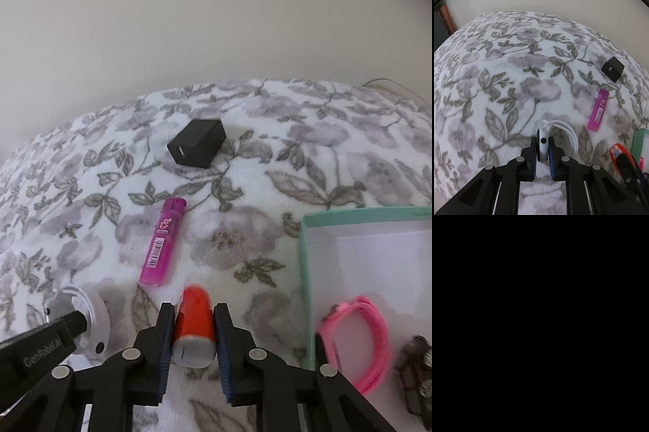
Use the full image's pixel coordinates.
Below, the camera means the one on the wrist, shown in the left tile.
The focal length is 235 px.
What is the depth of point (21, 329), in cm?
21.5
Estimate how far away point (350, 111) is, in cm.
21.4
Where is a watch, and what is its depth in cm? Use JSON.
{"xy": [96, 323], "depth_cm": 14.9}
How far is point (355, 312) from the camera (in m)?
0.128
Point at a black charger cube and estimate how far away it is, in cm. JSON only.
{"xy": [197, 143], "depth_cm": 21.1}
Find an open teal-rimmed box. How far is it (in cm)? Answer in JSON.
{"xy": [303, 254], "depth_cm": 14.2}
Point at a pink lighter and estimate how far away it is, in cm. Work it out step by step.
Pixel: (163, 242)
Opposite edges: (151, 238), (174, 245)
Size in pixels = √((174 − 151)² + (245 − 238)²) = 24 px
Real size ≈ 2.1 cm
Depth = focal length × real size ÷ size in pixels = 235 × 2.1 ÷ 24 = 20.6 cm
